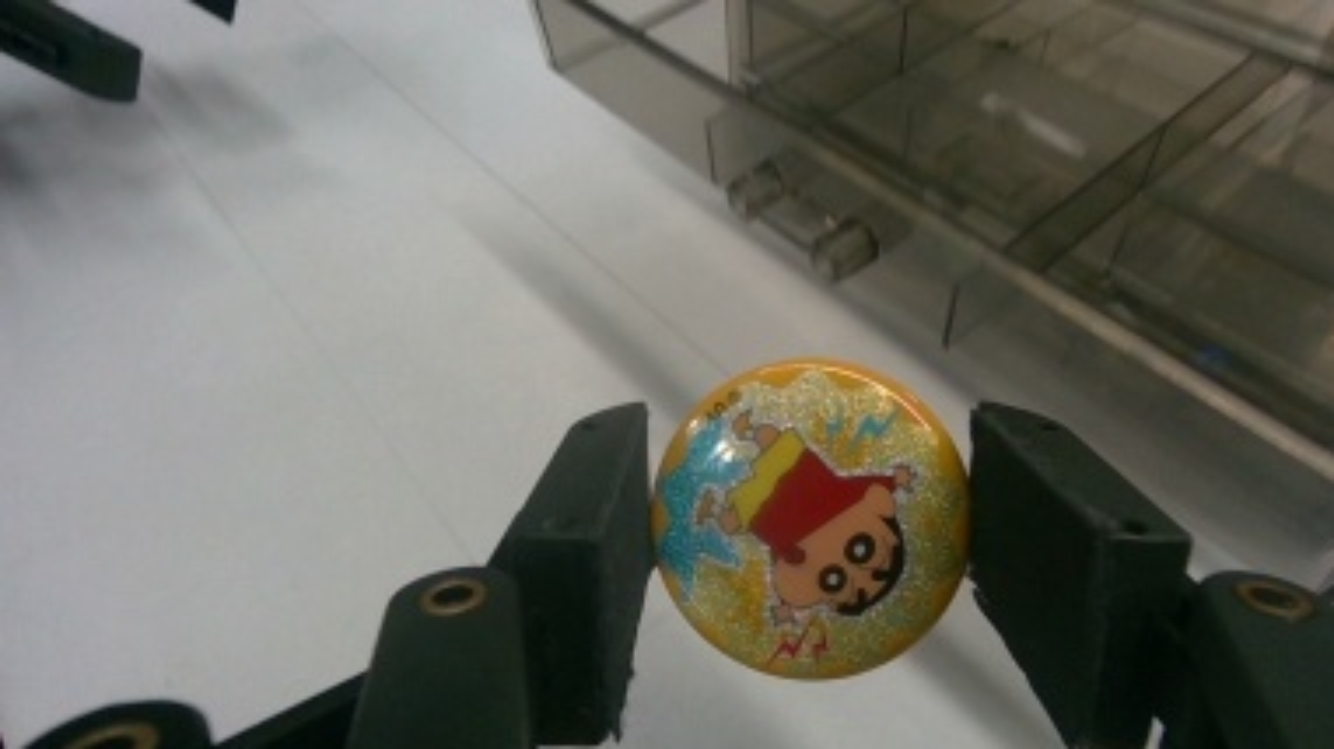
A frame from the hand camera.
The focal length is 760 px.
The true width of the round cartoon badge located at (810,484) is 0.037 m.
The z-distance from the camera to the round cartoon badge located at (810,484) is 0.086 m.
